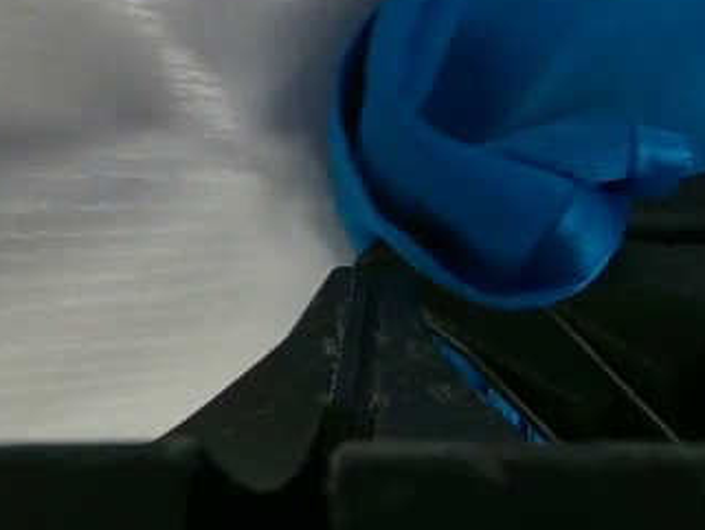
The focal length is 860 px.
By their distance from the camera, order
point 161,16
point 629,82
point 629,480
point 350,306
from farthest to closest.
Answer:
point 629,82 > point 161,16 > point 350,306 > point 629,480

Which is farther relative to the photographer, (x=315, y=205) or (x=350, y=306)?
(x=315, y=205)

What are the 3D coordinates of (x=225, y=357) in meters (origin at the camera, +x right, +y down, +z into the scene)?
(-0.030, 0.021, 0.206)

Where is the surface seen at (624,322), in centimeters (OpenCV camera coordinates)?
(5.6, 1.2, 17.4)

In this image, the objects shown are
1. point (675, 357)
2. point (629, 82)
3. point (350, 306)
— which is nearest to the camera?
point (350, 306)

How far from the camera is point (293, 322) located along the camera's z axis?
0.699ft

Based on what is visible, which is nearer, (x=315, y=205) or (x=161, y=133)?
(x=161, y=133)

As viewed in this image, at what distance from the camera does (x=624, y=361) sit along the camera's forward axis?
18.0 centimetres

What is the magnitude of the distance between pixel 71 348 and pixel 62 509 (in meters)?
0.150

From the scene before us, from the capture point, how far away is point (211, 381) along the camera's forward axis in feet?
0.682

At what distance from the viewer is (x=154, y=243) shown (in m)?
0.173

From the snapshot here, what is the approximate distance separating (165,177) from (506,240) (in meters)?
0.066

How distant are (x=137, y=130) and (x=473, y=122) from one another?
0.267 ft

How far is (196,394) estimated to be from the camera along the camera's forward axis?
8.16 inches

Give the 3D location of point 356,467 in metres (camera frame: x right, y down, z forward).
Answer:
(0.000, 0.008, 0.037)

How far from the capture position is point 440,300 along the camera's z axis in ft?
0.600

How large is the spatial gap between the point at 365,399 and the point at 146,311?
104mm

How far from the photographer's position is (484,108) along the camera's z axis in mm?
201

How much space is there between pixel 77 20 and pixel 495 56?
9.6cm

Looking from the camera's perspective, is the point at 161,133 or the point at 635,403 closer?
the point at 161,133

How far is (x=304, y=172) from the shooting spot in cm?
18.6

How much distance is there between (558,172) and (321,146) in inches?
2.42

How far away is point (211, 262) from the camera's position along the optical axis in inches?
7.32
